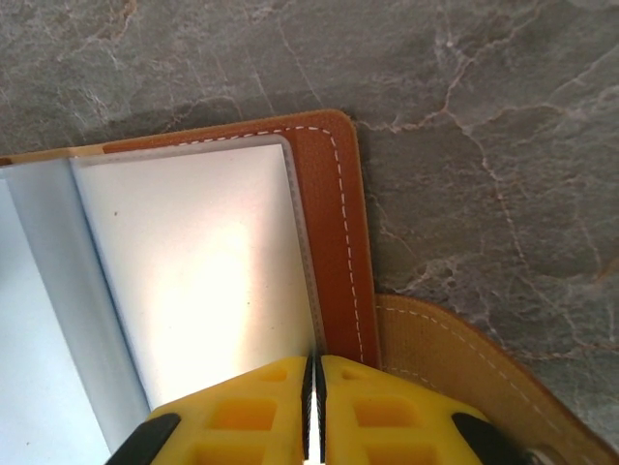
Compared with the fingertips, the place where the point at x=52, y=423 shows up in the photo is lower.
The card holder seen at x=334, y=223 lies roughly 1.6 inches from the fingertips.
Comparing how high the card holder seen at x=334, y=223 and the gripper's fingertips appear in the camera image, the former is higher.
